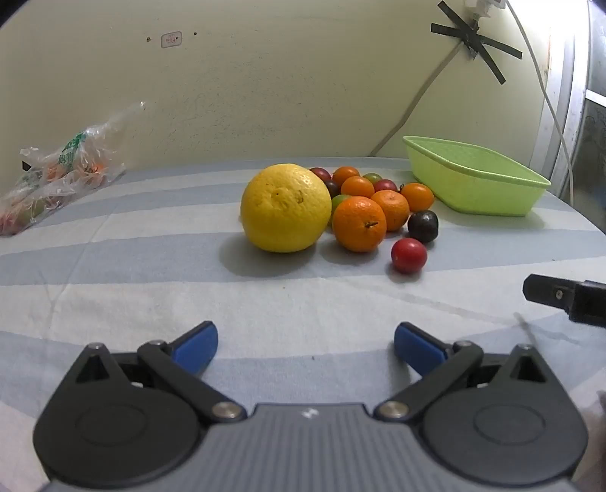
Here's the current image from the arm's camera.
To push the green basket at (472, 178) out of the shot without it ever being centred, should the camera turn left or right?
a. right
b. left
b
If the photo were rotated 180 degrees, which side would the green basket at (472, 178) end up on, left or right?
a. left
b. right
a
